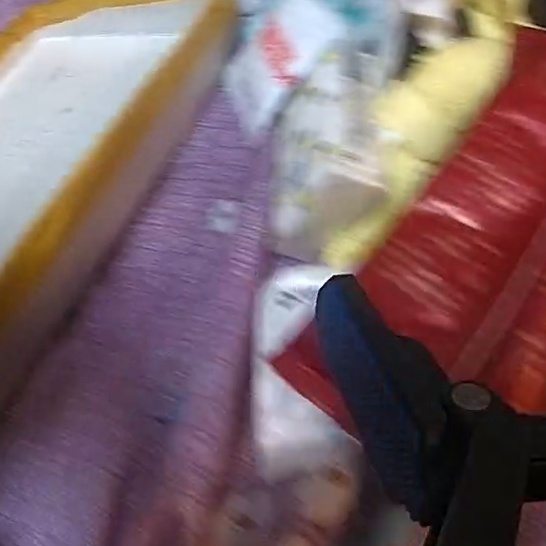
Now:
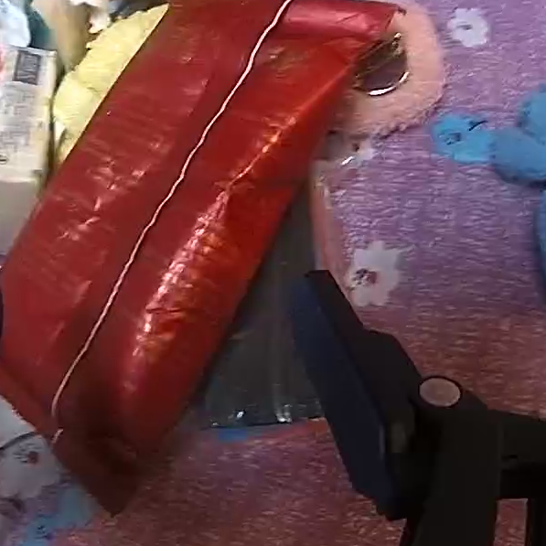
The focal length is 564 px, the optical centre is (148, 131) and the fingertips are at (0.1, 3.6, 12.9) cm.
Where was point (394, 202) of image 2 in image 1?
out of view
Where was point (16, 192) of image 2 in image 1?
[358, 194]
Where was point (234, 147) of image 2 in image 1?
out of view
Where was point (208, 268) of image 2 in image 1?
out of view
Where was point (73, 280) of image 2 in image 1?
[449, 291]
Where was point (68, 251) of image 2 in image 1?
[442, 263]
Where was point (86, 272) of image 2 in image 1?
[462, 285]
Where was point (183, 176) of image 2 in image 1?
out of view
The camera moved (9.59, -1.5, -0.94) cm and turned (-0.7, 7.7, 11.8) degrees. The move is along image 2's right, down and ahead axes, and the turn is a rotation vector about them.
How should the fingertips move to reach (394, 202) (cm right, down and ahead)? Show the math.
Match in image 1: out of view, so can't triangulate
Depth by eye ≈ 16.9 cm
Right of the camera ≈ 8.0 cm
Down from the camera ≈ 2.3 cm
Offset = (right, down, depth) − fingertips = (8.0, 2.3, 16.9) − (0.1, 3.6, 12.9) = (7.9, -1.3, 4.0) cm
Between the fingers? no
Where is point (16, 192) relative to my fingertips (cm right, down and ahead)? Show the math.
Match in image 1: (358, 194)
Lens distortion: large, but it mostly cancels out here
With the camera's turn undone = (358, 194) rotated by (0.7, -7.7, -11.8) degrees = (283, 150)
Parallax in x = 283 − 16 = 267 px
Pixels from centre = 283 − 148 = 135 px
Depth = (focal length × move right − pixels from centre × move ahead) / parallax = (564 × 9.59 − 135 × (-0.94)) / 267 = (5408.76 − (-126.9)) / 267 = 5535.66 / 267 = 20.7 cm
Right of the camera ≈ -5.0 cm
Down from the camera ≈ 2.3 cm
Offset = (right, down, depth) − fingertips = (-5.0, 2.3, 20.7) − (0.1, 3.6, 12.9) = (-5.1, -1.3, 7.8) cm
Between the fingers? no
